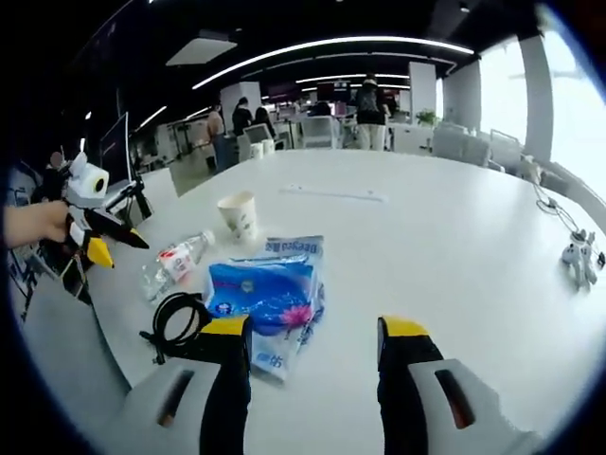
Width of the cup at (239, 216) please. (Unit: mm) 57 millimetres.
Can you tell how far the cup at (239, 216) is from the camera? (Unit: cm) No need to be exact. 33 centimetres.
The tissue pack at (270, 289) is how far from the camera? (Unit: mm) 231 millimetres.
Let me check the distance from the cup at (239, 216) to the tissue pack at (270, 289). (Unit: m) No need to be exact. 0.15 metres.
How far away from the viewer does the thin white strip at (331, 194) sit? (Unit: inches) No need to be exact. 20 inches.
